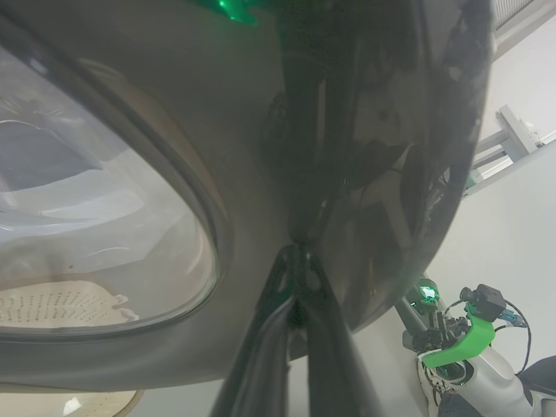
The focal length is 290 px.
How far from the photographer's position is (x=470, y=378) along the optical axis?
0.303 metres

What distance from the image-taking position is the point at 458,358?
30.2 centimetres

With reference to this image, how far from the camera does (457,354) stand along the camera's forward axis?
30.2 centimetres

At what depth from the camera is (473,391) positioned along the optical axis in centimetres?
30.2
